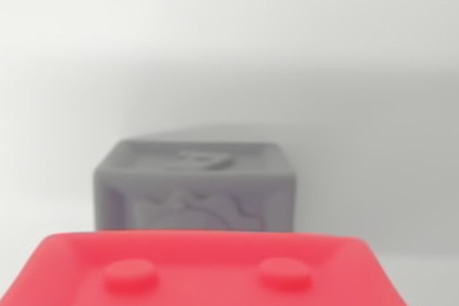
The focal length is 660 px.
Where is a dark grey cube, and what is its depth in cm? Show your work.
Location: (153, 183)
Opposite edges: (94, 183), (294, 187)
Span in pixels = √((294 − 94)² + (187 − 183)²) = 200 px
Real span ≈ 5.3 cm
Distance from the camera = focal length × real span ÷ span in pixels = 660 × 5.3 ÷ 200 = 17.5 cm
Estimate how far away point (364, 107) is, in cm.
22.0
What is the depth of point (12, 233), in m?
0.234
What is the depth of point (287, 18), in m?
0.212
